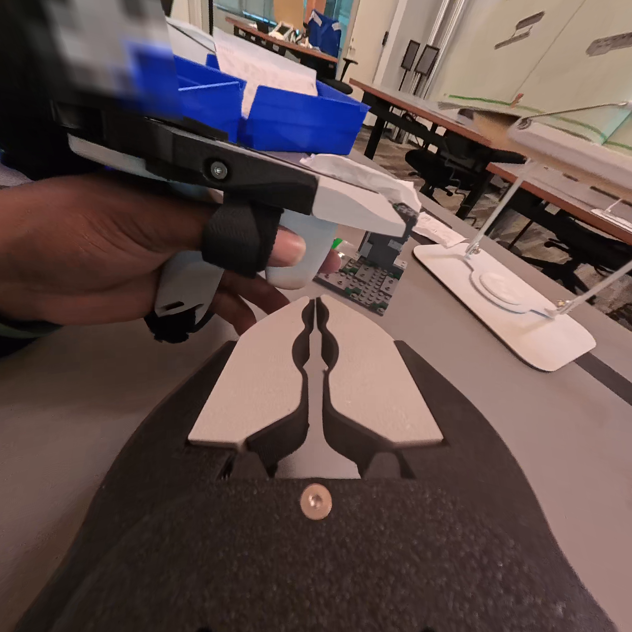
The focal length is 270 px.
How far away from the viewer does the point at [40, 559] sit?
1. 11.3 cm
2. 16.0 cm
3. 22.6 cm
1
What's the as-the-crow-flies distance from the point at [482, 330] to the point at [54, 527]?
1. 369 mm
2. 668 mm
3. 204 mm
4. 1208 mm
1
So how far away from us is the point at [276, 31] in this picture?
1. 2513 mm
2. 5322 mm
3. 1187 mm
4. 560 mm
1
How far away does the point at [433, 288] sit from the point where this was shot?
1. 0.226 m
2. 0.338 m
2
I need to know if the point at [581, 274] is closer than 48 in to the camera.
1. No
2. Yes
1
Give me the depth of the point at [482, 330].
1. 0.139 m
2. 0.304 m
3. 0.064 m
2
